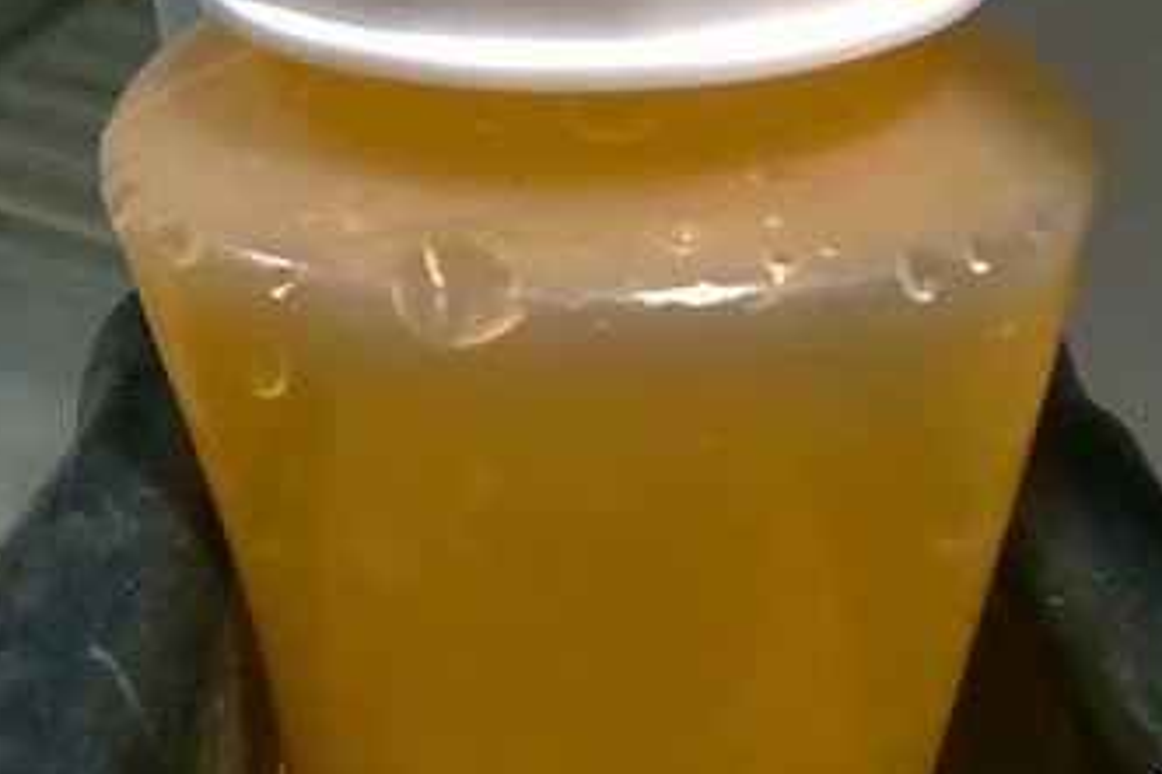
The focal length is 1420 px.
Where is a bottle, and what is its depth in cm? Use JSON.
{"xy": [596, 218], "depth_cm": 5.6}
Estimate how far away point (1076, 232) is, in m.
0.060
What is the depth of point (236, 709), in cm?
6.4
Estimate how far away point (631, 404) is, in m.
0.055
